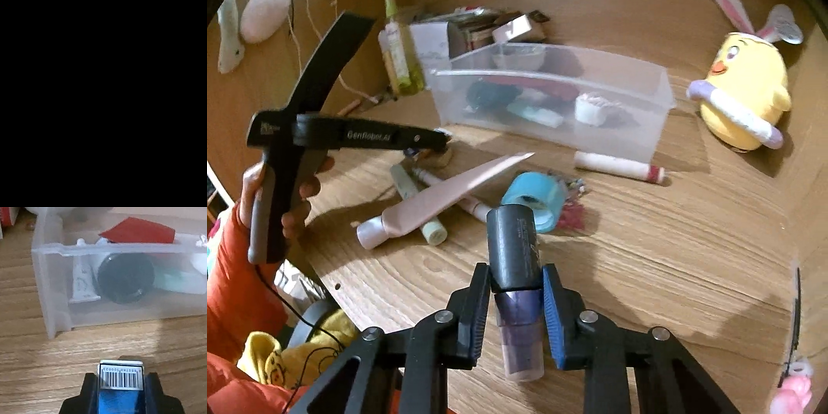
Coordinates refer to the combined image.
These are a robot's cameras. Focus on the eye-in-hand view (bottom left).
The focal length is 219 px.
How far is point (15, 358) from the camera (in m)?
0.142
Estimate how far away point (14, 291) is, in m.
0.180
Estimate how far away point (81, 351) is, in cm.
15.5
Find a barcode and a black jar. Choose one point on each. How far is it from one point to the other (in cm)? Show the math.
Barcode: pixel (121, 379), depth ≈ 12.4 cm
Black jar: pixel (125, 278), depth ≈ 13.0 cm
Gap in the image plane ≈ 6.0 cm
Depth gap = 13.0 - 12.4 = 0.6 cm
Distance = √(gap in the image plane² + depth gap²) = √(6.0² + 0.6²) = 6.0 cm
